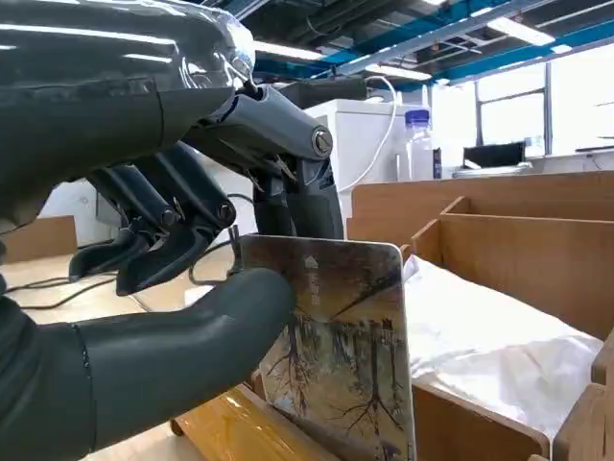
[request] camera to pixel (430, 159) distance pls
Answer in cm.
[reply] 56.9
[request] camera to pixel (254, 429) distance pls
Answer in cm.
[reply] 15.3
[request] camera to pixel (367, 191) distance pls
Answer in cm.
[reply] 29.6
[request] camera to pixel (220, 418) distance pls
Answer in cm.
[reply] 18.0
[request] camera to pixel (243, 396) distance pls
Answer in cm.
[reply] 16.1
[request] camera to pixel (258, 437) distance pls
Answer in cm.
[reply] 15.2
